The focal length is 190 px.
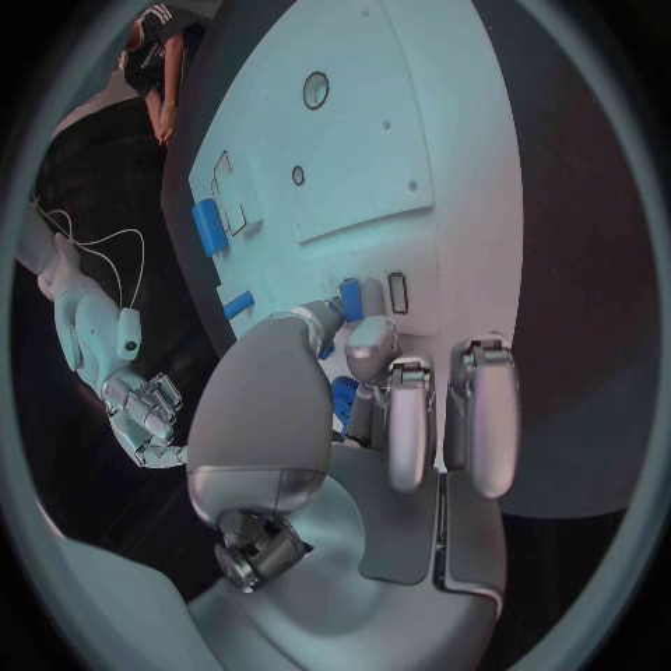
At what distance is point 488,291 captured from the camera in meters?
0.10

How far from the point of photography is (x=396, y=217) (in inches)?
4.27

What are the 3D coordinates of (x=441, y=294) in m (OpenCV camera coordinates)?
(0.067, -0.023, 0.114)

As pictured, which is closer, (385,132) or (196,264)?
(385,132)

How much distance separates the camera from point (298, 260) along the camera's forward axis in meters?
0.17

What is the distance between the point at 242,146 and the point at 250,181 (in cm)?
3.3

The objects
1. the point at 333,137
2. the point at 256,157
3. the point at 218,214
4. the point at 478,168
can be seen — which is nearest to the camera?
the point at 478,168

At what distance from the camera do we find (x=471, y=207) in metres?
0.08

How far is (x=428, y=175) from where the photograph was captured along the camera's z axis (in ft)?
0.27

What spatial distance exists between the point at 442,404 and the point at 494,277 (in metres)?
0.10

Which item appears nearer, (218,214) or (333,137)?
(333,137)

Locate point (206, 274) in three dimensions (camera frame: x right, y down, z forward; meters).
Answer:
(-0.275, -0.103, 0.328)

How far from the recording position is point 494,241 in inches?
3.24

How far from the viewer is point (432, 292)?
0.11 metres

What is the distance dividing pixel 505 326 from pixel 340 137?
144 mm

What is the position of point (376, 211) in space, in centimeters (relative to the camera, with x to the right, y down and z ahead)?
(2.3, -6.1, 10.6)

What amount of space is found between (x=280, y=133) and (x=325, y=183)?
0.06 meters

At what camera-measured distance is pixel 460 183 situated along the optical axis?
7.9 cm

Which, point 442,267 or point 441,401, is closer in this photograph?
point 442,267

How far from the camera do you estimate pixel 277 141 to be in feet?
0.38

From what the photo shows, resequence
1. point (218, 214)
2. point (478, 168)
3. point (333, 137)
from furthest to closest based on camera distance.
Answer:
point (218, 214) → point (333, 137) → point (478, 168)

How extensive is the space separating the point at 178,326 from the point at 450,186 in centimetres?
108.5

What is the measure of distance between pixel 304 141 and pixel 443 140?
92 millimetres
